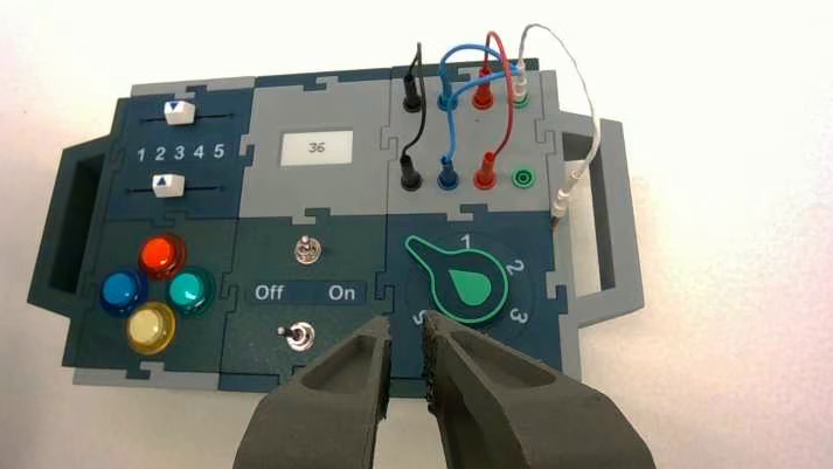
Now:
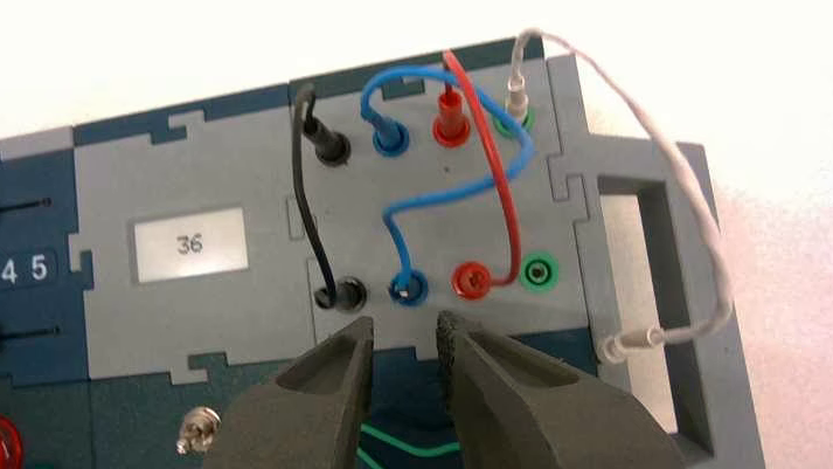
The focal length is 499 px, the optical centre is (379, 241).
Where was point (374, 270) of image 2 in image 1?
[429, 171]
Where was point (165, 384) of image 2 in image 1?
[287, 223]
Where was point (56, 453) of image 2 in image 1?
[208, 259]
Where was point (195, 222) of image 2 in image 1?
[322, 136]
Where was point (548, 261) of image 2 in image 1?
[530, 172]
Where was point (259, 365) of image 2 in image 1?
[350, 217]
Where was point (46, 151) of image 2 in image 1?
[236, 88]
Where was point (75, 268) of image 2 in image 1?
[242, 153]
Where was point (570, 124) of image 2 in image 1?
[550, 104]
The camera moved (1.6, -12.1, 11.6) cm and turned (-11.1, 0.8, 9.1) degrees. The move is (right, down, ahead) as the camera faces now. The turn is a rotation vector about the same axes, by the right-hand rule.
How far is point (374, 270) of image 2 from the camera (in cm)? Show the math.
In image 1: (429, 171)
Lens distortion: small
With the camera's turn undone = (429, 171) rotated by (11.1, -0.8, -9.1) degrees = (404, 62)
Shift in y = 62 - 270 = -208 px
Pixels from centre = 62 - 241 = -179 px
Depth = (focal length * move down - pixels from centre * move ahead) / shift = (499 * (-12.1) - (-179) * 11.6) / (-208) = (-6037.9 - (-2076.4)) / (-208) = -3961.5 / (-208) = 19.0 cm
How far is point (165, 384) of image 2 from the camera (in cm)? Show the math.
In image 1: (287, 223)
Lens distortion: small
With the camera's turn undone = (287, 223) rotated by (11.1, -0.8, -9.1) degrees = (268, 140)
Shift in y = 140 - 384 = -244 px
Pixels from centre = 140 - 241 = -101 px
Depth = (focal length * move down - pixels from centre * move ahead) / shift = (499 * (-12.1) - (-101) * 11.6) / (-244) = (-6037.9 - (-1171.6)) / (-244) = -4866.3 / (-244) = 19.9 cm
